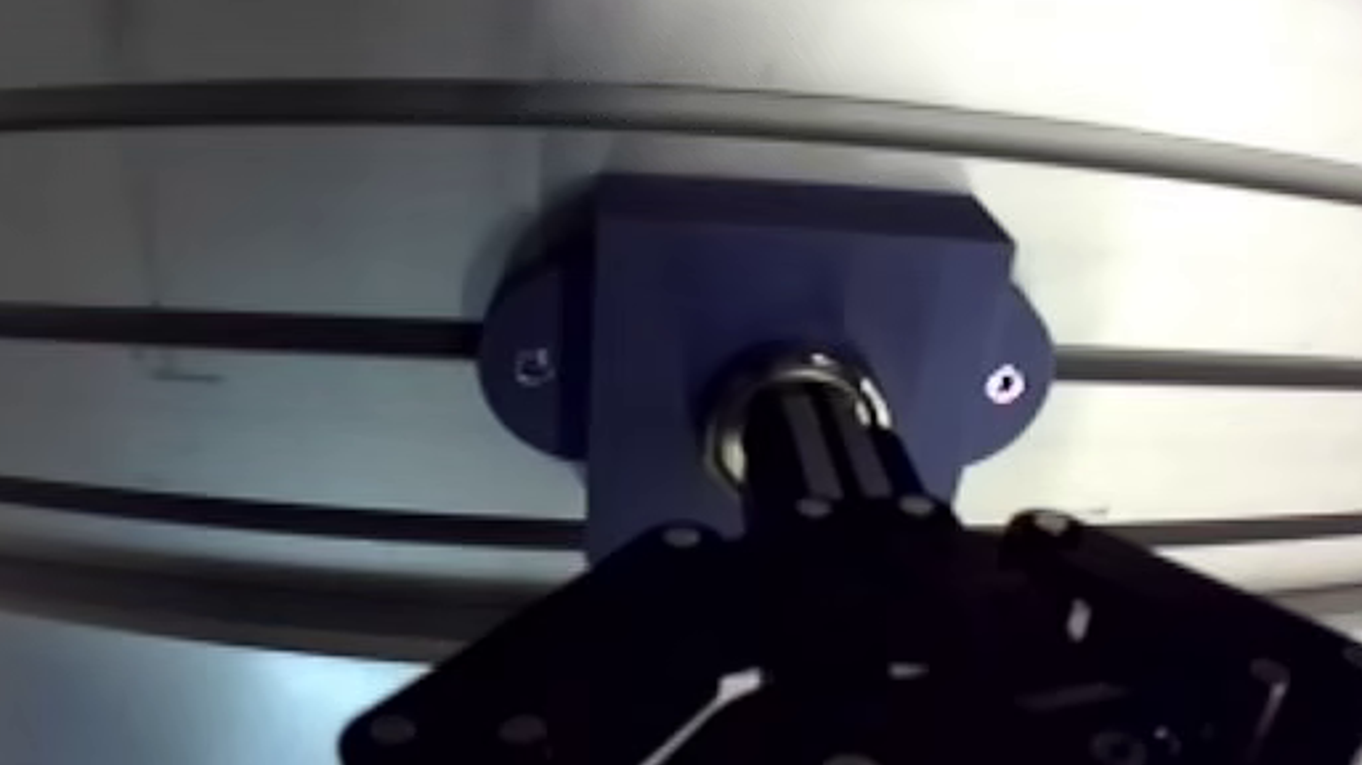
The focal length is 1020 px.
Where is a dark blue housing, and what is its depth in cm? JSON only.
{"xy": [659, 293], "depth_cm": 17.7}
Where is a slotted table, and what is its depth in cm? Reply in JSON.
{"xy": [184, 179], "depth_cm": 18.9}
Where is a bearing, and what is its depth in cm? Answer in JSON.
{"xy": [739, 394], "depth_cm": 18.0}
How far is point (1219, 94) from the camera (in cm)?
18.2
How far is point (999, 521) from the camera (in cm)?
23.1
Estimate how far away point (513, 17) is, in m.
0.18
